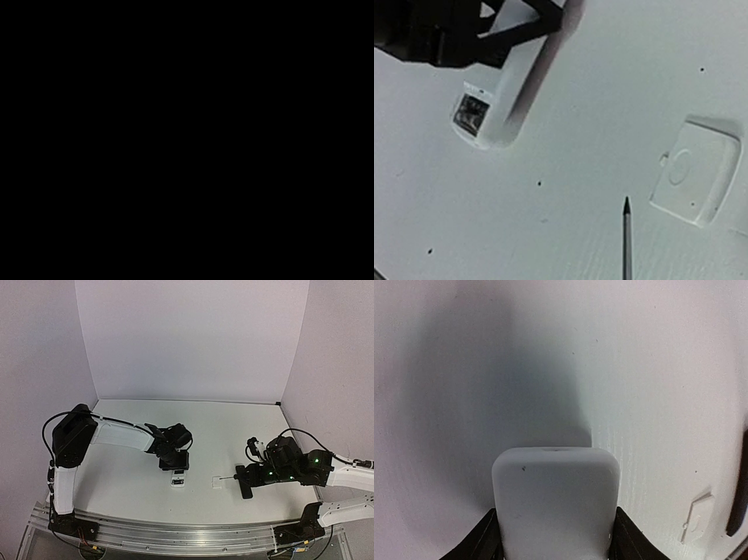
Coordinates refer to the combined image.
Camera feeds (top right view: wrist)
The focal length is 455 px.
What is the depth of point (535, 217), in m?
0.28
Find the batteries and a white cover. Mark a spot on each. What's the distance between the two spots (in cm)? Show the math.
Batteries: at (469, 117), depth ≈ 29.5 cm
White cover: at (696, 170), depth ≈ 23.7 cm
Gap in the image plane ≈ 14.6 cm
Depth gap = 29.5 - 23.7 = 5.8 cm
Straight-line distance = √(gap in the image plane² + depth gap²) = √(14.6² + 5.8²) = 15.7 cm
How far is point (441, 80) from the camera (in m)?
0.34
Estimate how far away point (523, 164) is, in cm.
29.0
